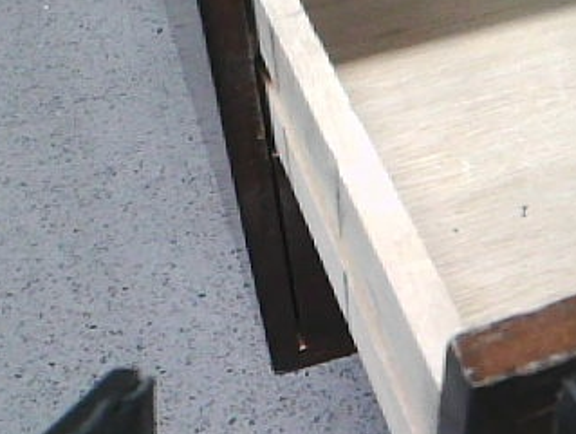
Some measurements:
Euclidean distance the point at (414, 178) to the drawer at (372, 254) - 83 mm
depth to the drawer at (372, 254) - 172 mm
camera-to-point at (414, 178) distance - 251 mm
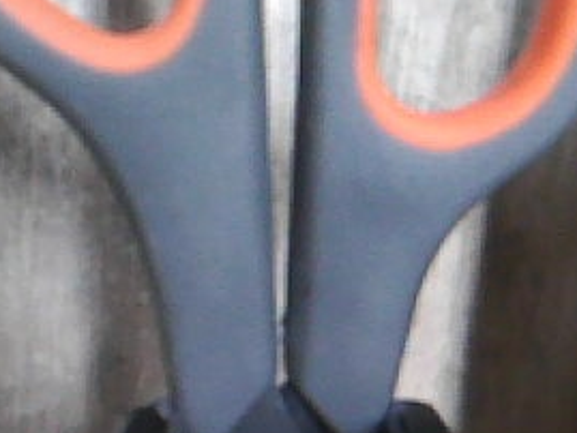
Euclidean distance the scissors at (226, 136) to the point at (131, 290) - 61 mm
depth to the point at (131, 290) - 161 mm
camera-to-scissors at (226, 136) distance - 106 mm
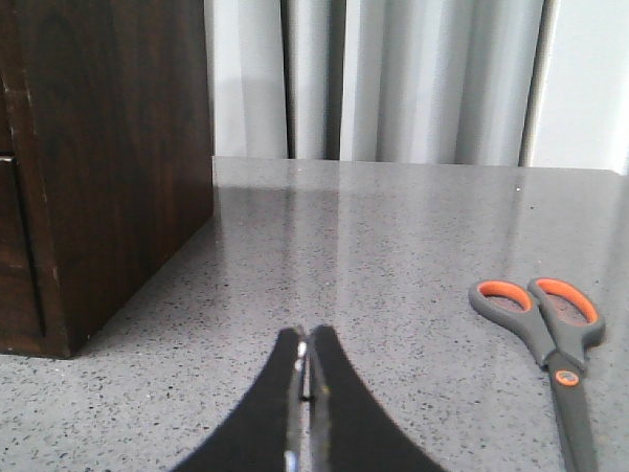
Euclidean distance the point at (571, 63) to the scissors at (555, 344) - 504 mm
depth to the point at (430, 222) - 515 mm
camera-to-scissors at (555, 344) distance - 301 mm
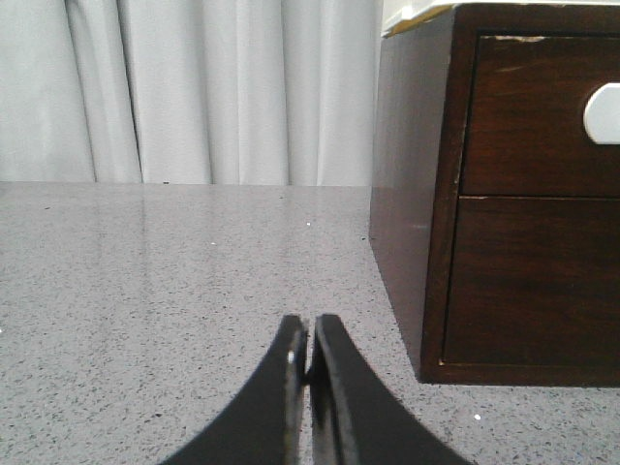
Euclidean distance the point at (479, 283) to the point at (248, 128) - 518 mm
depth to the dark wooden cabinet at (407, 194) - 323 mm
camera-to-point at (248, 128) distance - 718 mm
